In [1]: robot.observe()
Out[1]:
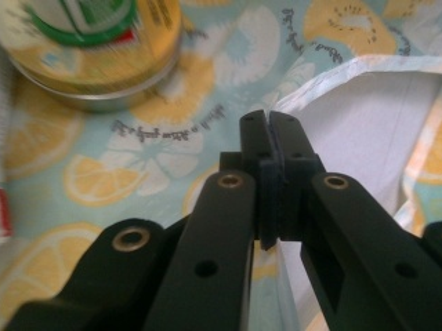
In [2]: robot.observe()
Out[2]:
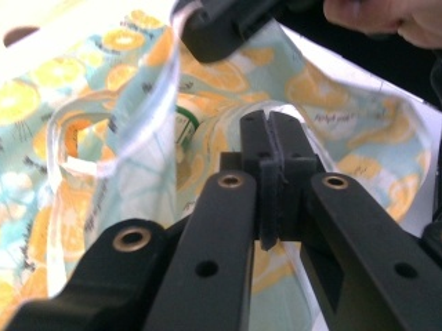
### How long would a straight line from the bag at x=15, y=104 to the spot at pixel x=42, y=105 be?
0.8 in

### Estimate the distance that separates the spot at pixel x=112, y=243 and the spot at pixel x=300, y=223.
2.1 in

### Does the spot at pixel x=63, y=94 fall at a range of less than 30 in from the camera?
Yes

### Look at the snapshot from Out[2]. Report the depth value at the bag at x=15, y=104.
11.7 in

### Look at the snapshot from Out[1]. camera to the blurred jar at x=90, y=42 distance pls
4.7 in

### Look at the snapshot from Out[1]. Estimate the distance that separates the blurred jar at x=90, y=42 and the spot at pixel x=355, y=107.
4.9 in

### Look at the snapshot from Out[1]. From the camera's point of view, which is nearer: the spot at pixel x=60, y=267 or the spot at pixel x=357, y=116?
The spot at pixel x=60, y=267

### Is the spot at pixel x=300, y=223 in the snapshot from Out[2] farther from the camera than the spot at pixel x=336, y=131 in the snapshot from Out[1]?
No

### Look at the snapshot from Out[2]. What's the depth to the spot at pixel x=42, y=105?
11.9 in

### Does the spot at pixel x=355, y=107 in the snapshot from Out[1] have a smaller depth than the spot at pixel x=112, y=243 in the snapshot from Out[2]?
No

